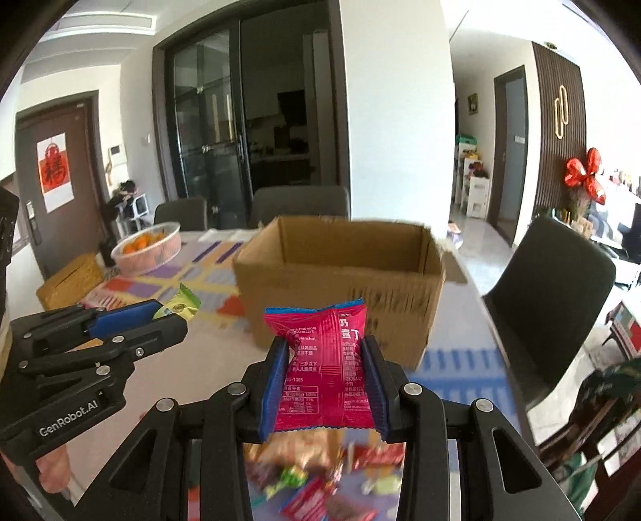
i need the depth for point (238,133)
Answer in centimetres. 141.9 centimetres.
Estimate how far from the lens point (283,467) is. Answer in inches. 7.5 inches.
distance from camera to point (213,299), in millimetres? 461 millimetres.
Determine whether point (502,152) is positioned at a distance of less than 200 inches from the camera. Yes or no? Yes.
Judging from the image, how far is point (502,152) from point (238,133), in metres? 3.193 metres.
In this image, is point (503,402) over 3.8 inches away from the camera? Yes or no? Yes.
